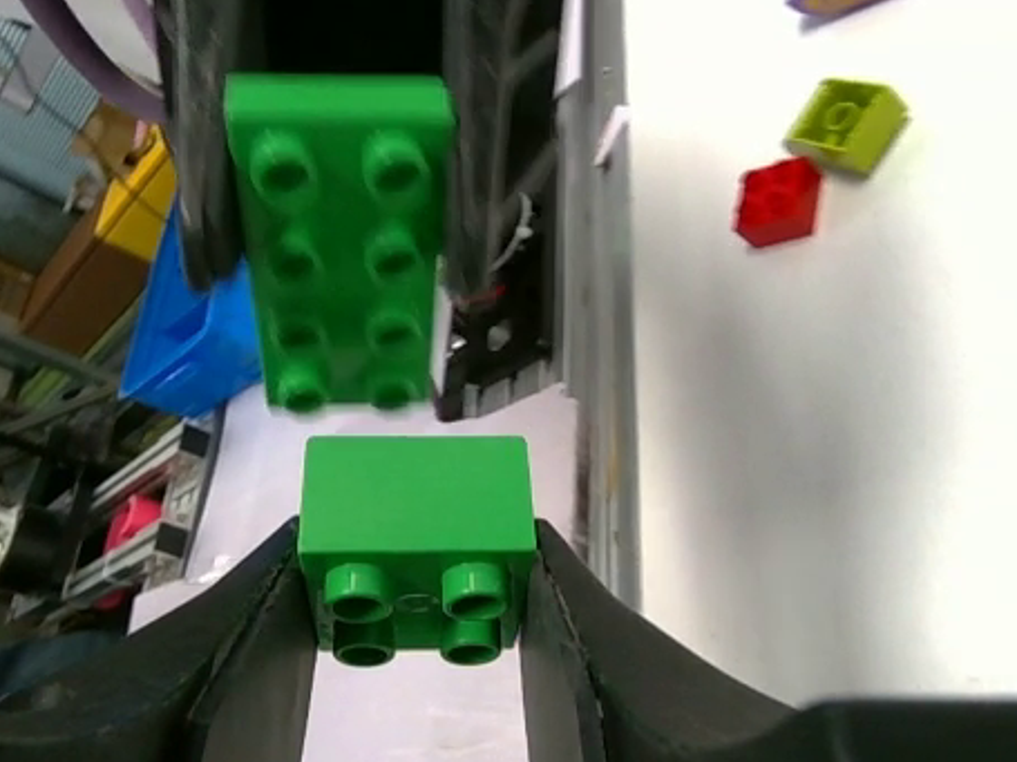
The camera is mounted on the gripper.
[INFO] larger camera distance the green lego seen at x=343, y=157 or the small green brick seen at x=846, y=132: the small green brick
